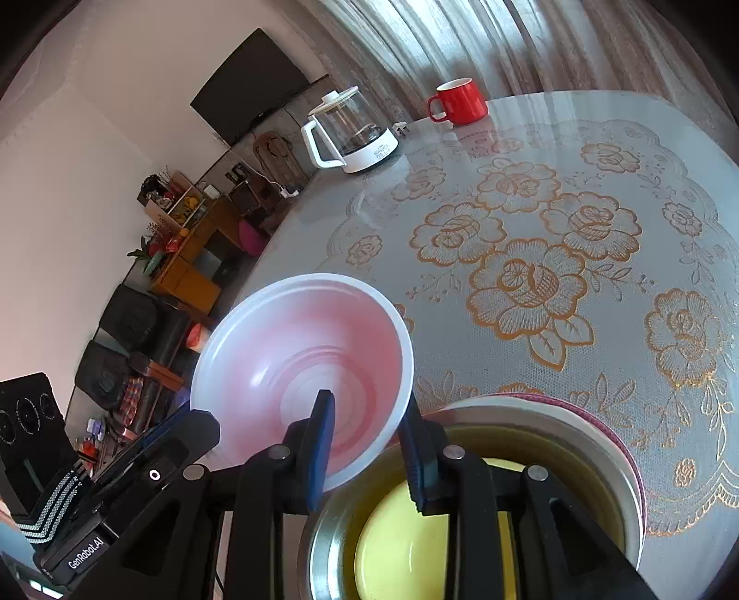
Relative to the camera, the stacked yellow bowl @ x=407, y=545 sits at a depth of 129 mm.
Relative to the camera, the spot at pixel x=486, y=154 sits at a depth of 349 mm.
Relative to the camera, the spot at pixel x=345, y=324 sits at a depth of 145 mm.
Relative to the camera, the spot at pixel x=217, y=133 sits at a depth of 1813 mm.
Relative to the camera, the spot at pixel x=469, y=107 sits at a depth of 402 mm.
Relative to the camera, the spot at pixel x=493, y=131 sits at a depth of 378 mm.
